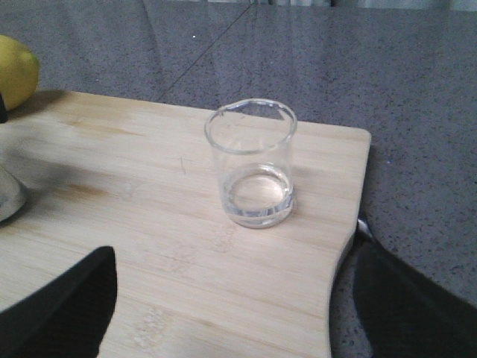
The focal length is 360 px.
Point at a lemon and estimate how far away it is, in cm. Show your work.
Pixel: (19, 63)
Edge pixels: (19, 42), (19, 104)
Size in the image = 104 - 42 = 62 px
Real size ≈ 5.3 cm
Depth = focal length · real size / size in the image = 360 · 5.3 / 62 = 30.8 cm
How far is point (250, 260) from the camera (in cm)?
19.7
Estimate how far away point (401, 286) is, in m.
0.088
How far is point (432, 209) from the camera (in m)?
0.236
